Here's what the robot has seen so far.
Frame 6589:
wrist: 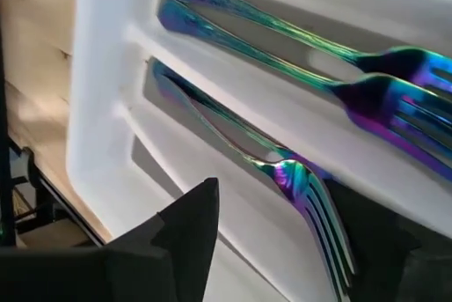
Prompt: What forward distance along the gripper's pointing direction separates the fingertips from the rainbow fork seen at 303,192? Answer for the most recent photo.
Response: 21 mm

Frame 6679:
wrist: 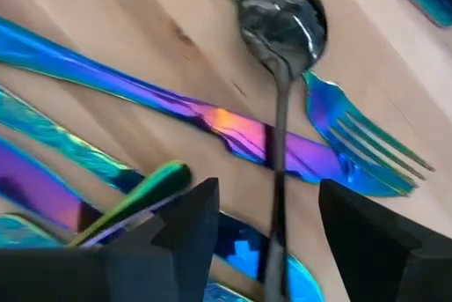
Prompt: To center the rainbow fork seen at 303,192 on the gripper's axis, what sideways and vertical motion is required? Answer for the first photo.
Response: Right by 17 mm, down by 14 mm

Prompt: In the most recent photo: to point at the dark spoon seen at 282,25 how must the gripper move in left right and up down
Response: Right by 8 mm, up by 60 mm

